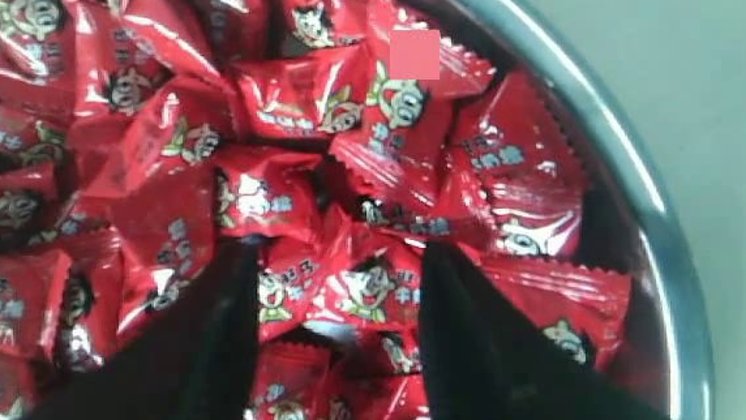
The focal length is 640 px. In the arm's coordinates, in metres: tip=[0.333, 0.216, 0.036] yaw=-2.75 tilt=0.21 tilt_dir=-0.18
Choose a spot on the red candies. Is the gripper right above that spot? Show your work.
Red candies: at (256, 110)
Where the gripper would land: (361, 223)
Offset right in the image ≈ -0.027 m
Offset up in the image ≈ 0.023 m
Image right, in the arm's axes = (cos(yaw), sin(yaw)) = (cos(-2.75), sin(-2.75)) = (-0.924, -0.382)
Image up, in the arm's axes = (-sin(yaw), cos(yaw)) = (0.382, -0.924)
Move = offset right · image right + offset up · image up = -0.027 · (-0.924, -0.382) + 0.023 · (0.382, -0.924) = (0.034, -0.011) m
Target = tip + move = (0.333, 0.216) + (0.034, -0.011) = (0.367, 0.205) m
Distance to move = √(0.034² + (-0.011)²) = 0.036 m
Lined up (within 0.02 m)? 0.036 ≥ 0.02, so no
